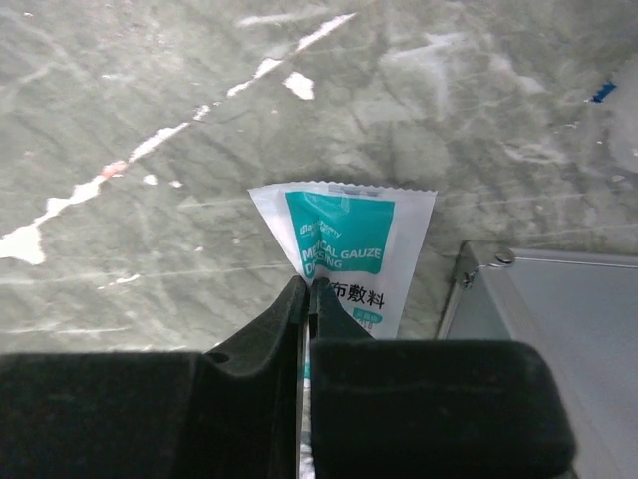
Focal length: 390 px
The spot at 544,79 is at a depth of 0.11 m.
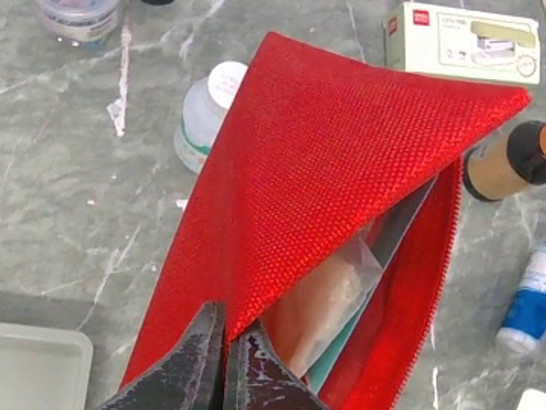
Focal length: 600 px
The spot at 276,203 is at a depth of 0.14 m.
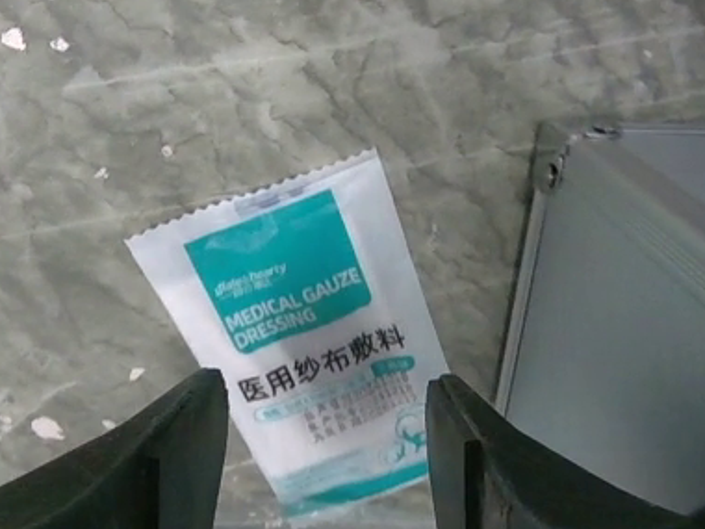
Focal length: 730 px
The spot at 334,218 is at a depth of 0.17 m.
